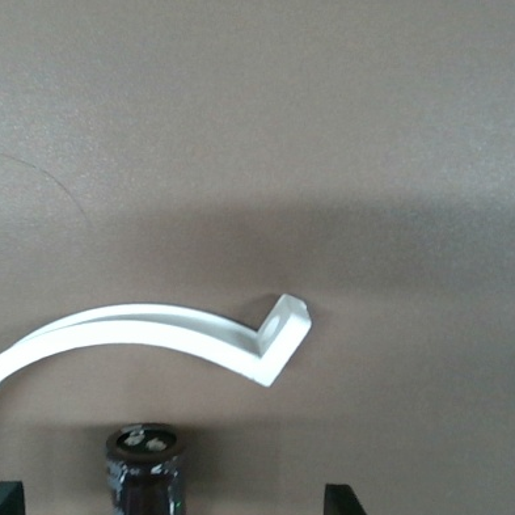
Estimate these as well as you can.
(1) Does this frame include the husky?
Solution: no
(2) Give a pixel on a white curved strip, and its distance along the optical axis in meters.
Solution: (97,342), 0.160 m
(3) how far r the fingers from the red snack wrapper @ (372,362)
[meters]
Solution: There isn't a red snack wrapper in this view.
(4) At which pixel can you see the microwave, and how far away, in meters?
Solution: I don't see a microwave.
